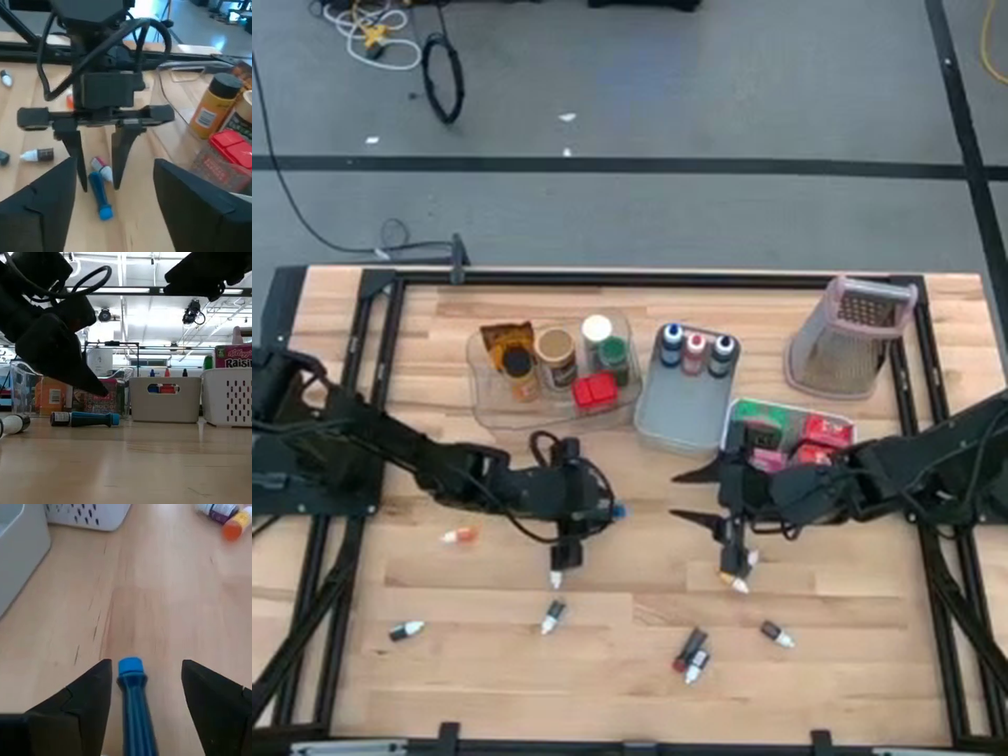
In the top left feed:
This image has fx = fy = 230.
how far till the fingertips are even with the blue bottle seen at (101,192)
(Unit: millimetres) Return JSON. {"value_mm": 154}
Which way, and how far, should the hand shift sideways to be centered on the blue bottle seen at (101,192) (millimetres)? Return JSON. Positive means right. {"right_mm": -6}
